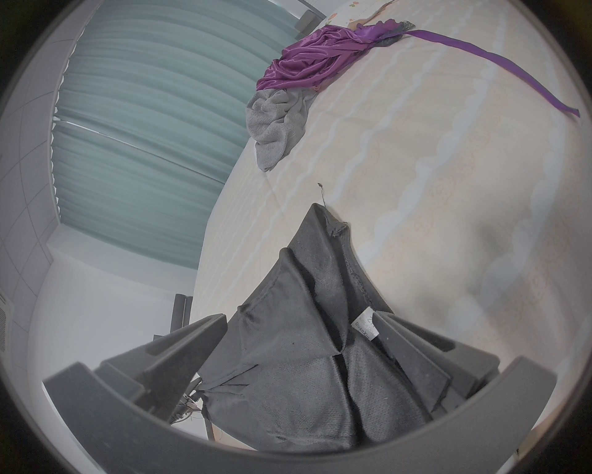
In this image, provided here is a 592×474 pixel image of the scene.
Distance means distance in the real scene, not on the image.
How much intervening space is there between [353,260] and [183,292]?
268.9 centimetres

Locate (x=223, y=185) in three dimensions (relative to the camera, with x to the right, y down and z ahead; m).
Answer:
(-0.769, -0.548, 1.566)

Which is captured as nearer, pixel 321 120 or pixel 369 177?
pixel 369 177

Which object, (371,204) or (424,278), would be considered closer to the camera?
(424,278)

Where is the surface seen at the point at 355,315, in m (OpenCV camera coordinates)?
(0.043, 0.056, 0.103)

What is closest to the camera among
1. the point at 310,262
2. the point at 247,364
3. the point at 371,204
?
the point at 371,204

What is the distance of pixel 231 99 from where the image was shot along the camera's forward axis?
1039 millimetres

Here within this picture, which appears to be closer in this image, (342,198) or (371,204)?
(371,204)

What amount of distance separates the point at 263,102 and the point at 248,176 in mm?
289

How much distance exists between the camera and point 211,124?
113.4cm

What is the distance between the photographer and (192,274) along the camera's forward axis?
227.2 centimetres

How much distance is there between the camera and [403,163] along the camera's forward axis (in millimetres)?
107

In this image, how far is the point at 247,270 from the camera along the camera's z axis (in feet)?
0.93

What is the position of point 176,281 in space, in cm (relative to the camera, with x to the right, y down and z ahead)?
(-180.5, 67.8, 202.7)

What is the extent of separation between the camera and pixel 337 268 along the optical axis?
0.12m

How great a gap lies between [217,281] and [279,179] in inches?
14.07

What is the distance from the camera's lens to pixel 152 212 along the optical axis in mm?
1515

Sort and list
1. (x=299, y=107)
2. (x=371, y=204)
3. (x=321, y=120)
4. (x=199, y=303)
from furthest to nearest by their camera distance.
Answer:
(x=199, y=303)
(x=299, y=107)
(x=321, y=120)
(x=371, y=204)

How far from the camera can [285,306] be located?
15.0cm

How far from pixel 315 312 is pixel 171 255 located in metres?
2.69

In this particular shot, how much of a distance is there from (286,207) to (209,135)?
1517 mm

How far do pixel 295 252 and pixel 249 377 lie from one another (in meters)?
0.18

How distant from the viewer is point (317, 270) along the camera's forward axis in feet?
0.45
